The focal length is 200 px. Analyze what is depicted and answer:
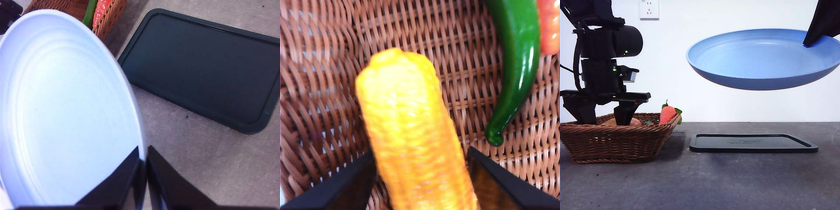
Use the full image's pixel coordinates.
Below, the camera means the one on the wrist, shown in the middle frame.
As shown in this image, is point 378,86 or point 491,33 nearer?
point 378,86

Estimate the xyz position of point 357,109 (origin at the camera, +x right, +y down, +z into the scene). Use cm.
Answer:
(-4.3, 0.3, 13.1)

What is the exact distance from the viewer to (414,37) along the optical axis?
138 mm

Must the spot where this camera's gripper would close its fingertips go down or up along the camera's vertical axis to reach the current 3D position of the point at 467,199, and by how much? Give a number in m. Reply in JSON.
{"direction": "down", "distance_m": 0.020}

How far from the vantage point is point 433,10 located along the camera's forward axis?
13.6 centimetres

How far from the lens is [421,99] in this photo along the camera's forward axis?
95mm

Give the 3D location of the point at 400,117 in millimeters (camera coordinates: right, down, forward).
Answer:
(-11, 6, 94)

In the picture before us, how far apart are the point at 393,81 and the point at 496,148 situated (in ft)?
0.302

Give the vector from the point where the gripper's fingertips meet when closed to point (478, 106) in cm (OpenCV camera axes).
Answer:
(3.8, -2.8, 1.6)

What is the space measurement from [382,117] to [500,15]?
3.48 inches

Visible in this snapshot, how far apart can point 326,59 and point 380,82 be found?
0.042 metres

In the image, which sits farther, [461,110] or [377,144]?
[461,110]

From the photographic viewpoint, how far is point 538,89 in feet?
0.449

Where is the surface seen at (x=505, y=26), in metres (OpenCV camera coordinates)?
(0.047, -0.046, 0.115)

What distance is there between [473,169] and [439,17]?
10.0 cm

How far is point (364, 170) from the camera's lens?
0.326ft

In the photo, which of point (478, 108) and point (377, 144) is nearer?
point (377, 144)

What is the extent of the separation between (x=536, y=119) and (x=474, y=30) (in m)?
0.075

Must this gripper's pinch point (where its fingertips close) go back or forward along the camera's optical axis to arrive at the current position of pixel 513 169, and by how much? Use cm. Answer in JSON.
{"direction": "forward", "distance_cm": 2.0}

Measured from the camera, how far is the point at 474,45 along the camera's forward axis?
13.8cm

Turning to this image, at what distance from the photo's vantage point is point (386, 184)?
105mm

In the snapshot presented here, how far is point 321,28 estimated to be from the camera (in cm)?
11.3

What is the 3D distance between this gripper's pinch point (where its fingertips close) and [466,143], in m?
0.036

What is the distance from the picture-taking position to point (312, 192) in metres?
0.075

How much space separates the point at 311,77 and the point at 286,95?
1.6 centimetres
